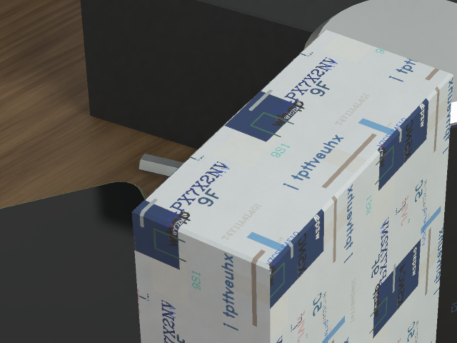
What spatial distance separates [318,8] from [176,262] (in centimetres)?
24.1

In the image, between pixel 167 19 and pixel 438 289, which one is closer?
pixel 438 289

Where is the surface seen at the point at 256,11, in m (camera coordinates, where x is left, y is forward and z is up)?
(-0.010, 0.672, 0.058)

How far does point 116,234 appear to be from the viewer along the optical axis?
676 millimetres

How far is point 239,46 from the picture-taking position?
0.683 metres

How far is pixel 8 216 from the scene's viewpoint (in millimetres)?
685

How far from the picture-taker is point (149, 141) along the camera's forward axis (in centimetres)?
73.1

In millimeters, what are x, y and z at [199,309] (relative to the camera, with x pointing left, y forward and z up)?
(7, 454, -34)

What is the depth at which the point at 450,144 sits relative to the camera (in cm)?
54.8

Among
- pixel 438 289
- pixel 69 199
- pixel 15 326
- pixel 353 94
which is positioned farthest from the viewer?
pixel 69 199

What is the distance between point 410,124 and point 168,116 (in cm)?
25.7

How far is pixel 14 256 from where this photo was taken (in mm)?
667

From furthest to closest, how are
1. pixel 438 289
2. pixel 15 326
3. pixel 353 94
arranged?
pixel 15 326 → pixel 438 289 → pixel 353 94

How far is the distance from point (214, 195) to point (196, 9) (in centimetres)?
24.0

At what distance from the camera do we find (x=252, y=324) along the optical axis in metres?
0.446

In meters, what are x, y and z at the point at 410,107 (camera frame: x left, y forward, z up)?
(-0.046, 0.476, 0.016)

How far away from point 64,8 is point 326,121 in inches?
13.73

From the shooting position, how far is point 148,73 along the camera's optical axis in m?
0.713

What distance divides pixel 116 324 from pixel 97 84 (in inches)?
4.97

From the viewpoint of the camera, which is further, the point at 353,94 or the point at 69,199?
the point at 69,199

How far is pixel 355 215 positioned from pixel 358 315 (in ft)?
0.120

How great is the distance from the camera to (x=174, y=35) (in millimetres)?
695
